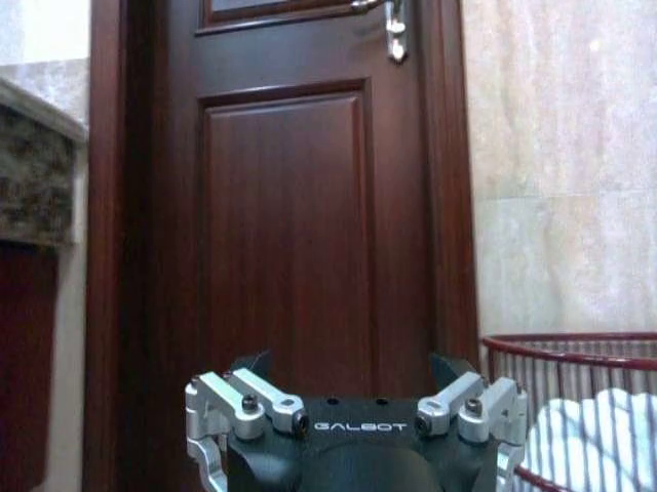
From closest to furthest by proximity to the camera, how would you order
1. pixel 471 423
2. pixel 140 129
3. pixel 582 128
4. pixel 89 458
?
pixel 471 423 → pixel 582 128 → pixel 89 458 → pixel 140 129

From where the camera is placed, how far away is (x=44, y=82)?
79.3 cm

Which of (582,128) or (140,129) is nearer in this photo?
(582,128)

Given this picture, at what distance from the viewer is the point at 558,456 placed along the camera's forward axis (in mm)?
459

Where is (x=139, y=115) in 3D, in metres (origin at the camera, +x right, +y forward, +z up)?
(-0.481, 0.812, 0.250)

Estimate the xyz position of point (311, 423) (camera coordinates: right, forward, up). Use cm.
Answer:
(-0.9, 12.9, -5.1)

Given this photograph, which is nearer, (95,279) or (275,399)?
(275,399)

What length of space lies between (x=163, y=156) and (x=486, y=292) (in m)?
0.80

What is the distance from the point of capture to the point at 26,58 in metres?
0.82

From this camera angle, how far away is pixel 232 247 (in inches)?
32.30

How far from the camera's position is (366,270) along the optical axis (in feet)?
2.54

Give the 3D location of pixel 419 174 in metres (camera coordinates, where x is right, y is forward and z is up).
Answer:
(0.197, 0.773, 0.133)

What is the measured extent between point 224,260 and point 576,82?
32.04 inches

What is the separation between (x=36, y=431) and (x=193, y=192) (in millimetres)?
506

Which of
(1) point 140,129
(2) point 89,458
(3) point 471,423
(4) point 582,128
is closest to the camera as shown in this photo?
(3) point 471,423

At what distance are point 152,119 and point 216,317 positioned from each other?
42.1 centimetres

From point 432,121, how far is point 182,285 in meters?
0.65

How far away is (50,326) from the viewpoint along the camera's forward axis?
72.6 centimetres

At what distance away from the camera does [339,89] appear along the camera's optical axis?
0.81 meters

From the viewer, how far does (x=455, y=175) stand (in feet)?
2.12

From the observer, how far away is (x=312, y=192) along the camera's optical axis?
80.4cm

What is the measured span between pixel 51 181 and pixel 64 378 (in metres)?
0.33

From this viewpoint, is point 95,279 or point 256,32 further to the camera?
point 256,32
